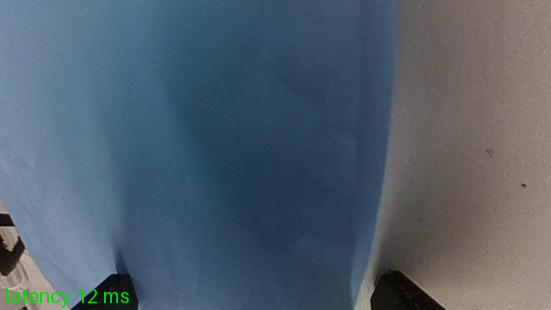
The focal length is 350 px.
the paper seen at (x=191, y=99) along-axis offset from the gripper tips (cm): 3.4
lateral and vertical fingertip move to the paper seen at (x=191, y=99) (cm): left 2.1, up 4.7
